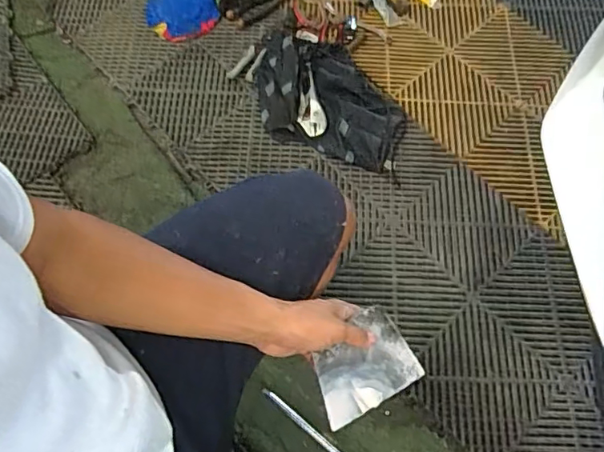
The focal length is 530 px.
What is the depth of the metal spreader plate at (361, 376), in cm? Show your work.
Edges: (326, 417), (417, 358)
Real span: about 12.5 cm
Span in pixels = sqrt((417 - 326)^2 + (417 - 358)^2) = 108 px
Distance = focal length * real span / span in pixels = 530 * 12.5 / 108 = 61.3 cm
